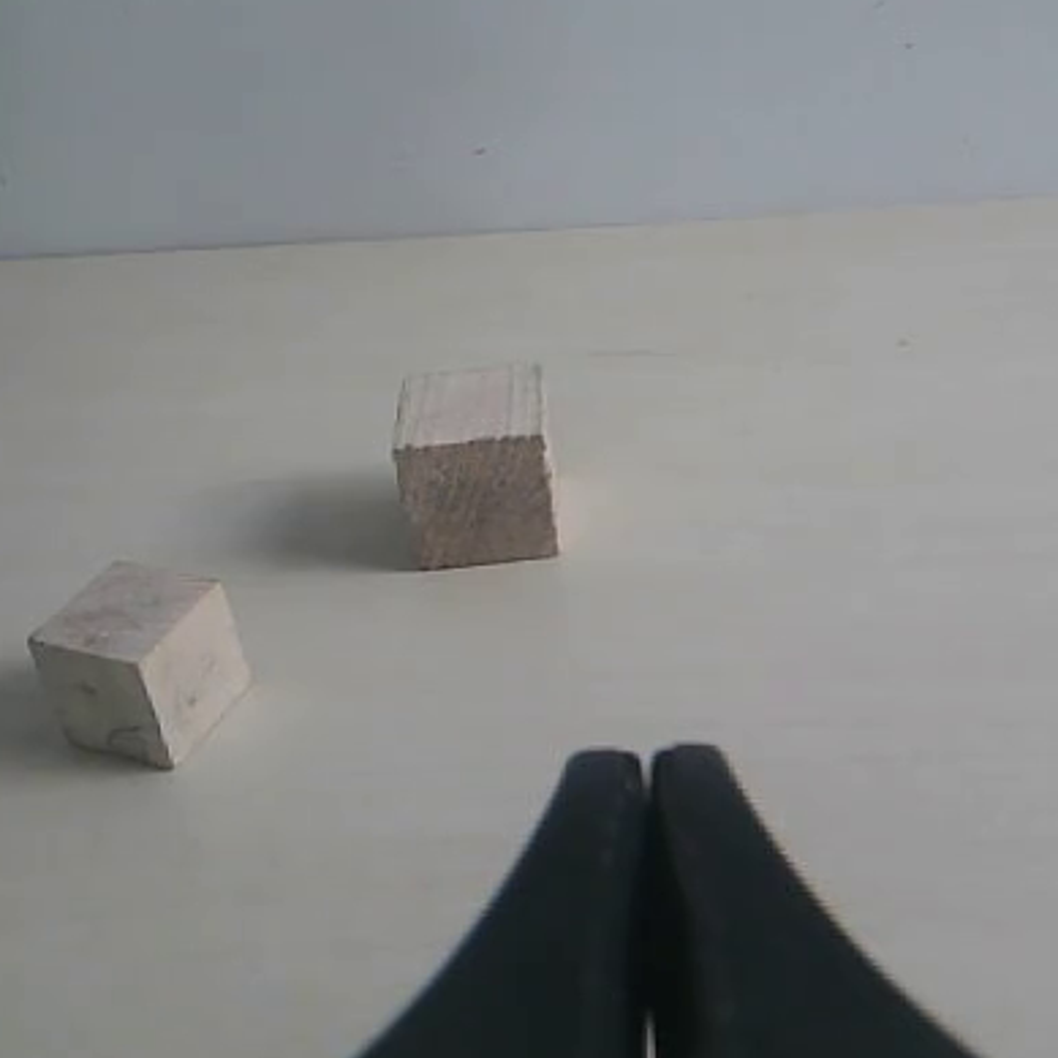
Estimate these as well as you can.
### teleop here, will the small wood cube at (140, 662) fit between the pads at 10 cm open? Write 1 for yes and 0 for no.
1

